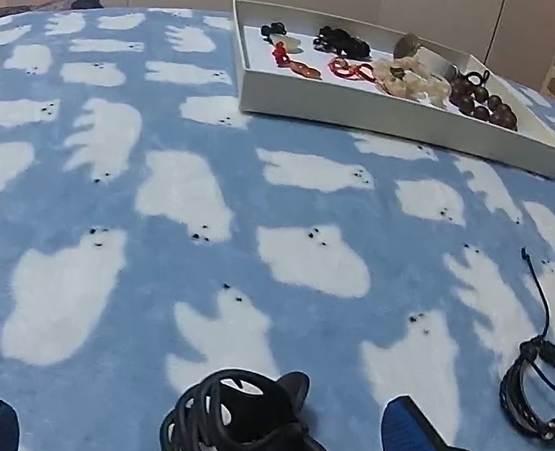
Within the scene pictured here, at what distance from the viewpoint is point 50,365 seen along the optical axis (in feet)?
0.496

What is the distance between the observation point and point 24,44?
380 millimetres

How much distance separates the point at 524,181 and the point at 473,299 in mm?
197

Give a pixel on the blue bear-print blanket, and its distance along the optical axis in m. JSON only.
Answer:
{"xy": [67, 225], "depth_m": 0.208}

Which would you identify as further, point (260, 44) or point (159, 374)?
point (260, 44)

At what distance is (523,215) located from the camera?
31.8cm

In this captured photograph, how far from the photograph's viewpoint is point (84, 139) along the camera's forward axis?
10.47 inches

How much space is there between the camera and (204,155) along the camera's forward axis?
27.6cm

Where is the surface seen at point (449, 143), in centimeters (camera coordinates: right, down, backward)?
(14.9, -7.2, -36.0)

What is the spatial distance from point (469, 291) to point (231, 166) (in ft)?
0.528

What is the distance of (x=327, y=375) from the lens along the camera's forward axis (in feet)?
0.583

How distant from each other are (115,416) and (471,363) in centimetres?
16.7

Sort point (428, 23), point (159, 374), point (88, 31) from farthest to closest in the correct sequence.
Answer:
point (428, 23) → point (88, 31) → point (159, 374)

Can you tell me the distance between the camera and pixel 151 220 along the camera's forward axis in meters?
0.223

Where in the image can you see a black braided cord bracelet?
[550, 398]

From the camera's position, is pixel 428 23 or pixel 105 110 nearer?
pixel 105 110

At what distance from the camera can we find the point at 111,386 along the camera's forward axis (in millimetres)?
152

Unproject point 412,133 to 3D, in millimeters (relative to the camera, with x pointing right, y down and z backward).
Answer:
(113, -77, -351)

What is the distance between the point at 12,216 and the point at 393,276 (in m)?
0.206
